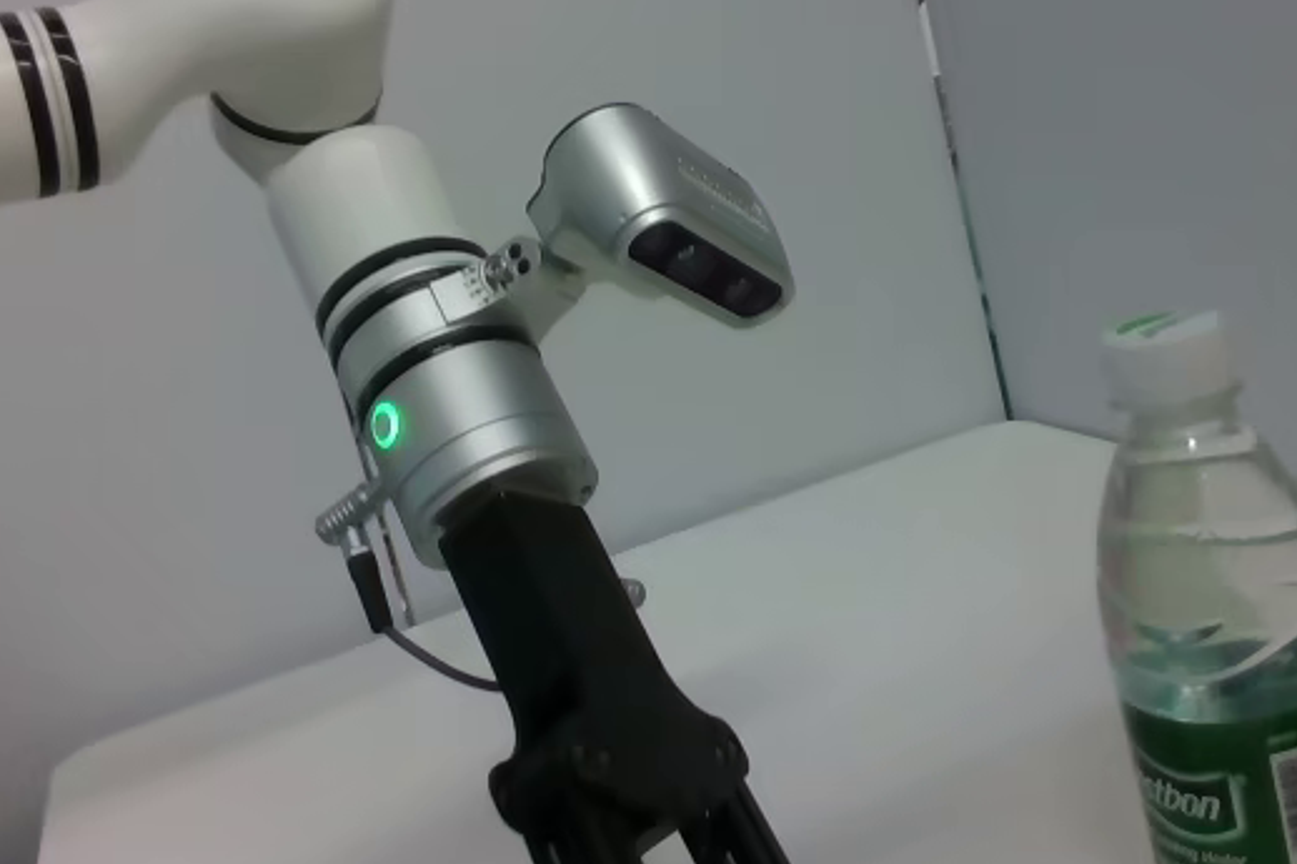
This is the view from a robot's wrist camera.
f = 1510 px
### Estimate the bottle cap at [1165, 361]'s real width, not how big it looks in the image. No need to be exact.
around 3 centimeters

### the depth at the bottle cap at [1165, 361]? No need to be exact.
around 38 centimeters

